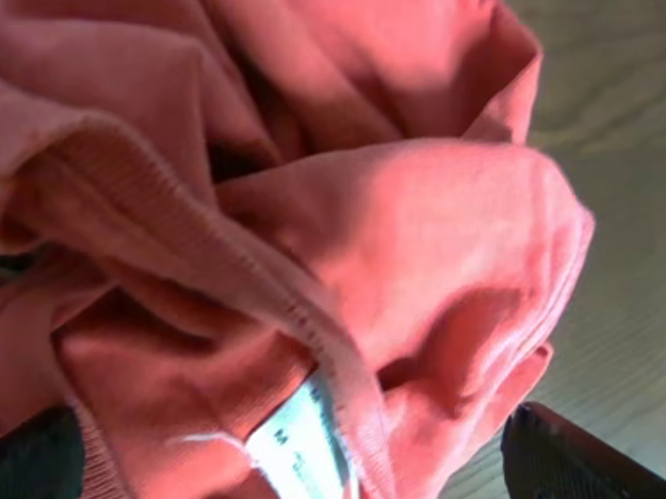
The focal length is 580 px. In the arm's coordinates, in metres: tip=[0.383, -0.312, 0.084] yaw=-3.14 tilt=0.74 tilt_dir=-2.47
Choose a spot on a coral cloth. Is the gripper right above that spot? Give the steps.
Coral cloth: at (194, 100)
Spot straight below the gripper: (222, 399)
Gap right in the image ≈ -0.007 m
Gap up in the image ≈ 0.057 m
Image right, in the arm's axes = (cos(yaw), sin(yaw)) = (cos(-3.14), sin(-3.14)) = (-1.000, -0.002)
Image up, in the arm's axes = (-sin(yaw), cos(yaw)) = (0.002, -1.000)
Move = gap right × image right + gap up × image up = -0.007 × (-1.000, -0.002) + 0.057 × (0.002, -1.000) = (0.007, -0.057) m
Goal = tip + move = (0.383, -0.312) + (0.007, -0.057) = (0.390, -0.369) m
Length of the move = √(0.007² + (-0.057)²) = 0.057 m
Lined up (within 0.02 m)? 0.057 ≥ 0.02, so no
